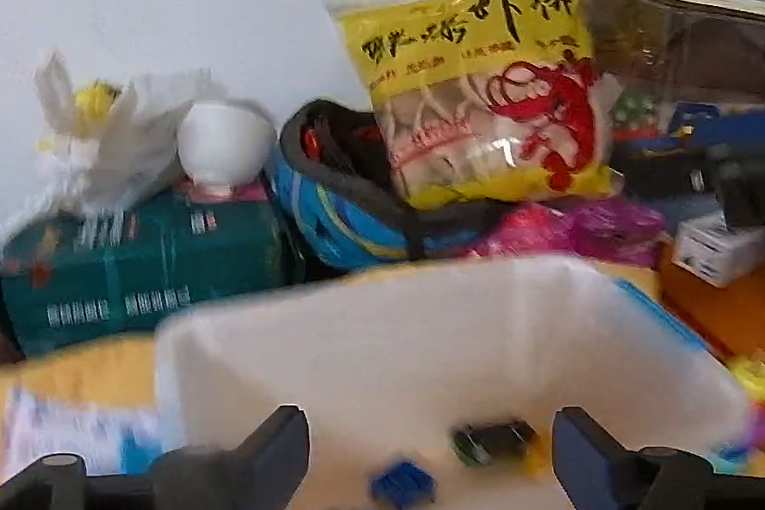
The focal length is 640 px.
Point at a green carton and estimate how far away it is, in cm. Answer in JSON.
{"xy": [145, 257], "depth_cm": 47.5}
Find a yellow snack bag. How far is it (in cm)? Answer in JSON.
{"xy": [481, 86], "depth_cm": 54.8}
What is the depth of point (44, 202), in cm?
47.1
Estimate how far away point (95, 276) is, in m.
0.465
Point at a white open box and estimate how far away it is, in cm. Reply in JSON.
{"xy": [394, 343], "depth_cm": 36.9}
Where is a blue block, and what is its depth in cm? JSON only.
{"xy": [401, 485], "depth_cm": 37.4}
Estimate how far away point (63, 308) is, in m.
0.464
